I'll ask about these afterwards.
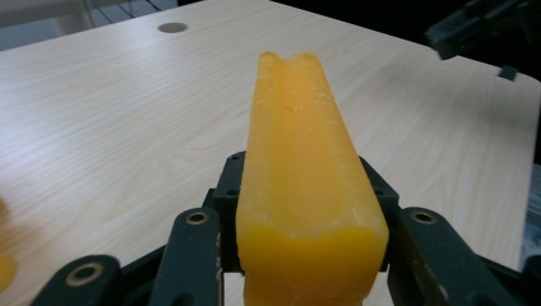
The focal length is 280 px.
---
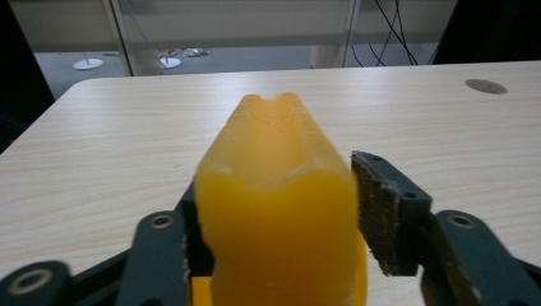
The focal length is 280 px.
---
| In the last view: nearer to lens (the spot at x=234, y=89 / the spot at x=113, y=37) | the spot at x=234, y=89 |
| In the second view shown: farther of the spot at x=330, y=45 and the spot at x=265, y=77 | the spot at x=330, y=45 |
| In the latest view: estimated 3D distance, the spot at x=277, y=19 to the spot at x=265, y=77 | 1065 mm |
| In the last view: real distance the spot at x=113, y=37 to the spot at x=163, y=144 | 1304 mm |
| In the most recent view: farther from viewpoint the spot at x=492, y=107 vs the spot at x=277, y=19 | the spot at x=277, y=19 |
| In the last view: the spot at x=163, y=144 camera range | 260 mm |
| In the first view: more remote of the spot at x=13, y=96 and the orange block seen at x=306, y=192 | the spot at x=13, y=96 |
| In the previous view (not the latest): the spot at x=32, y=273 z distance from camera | 171 mm |
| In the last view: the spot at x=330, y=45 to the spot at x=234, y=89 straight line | 1252 mm |
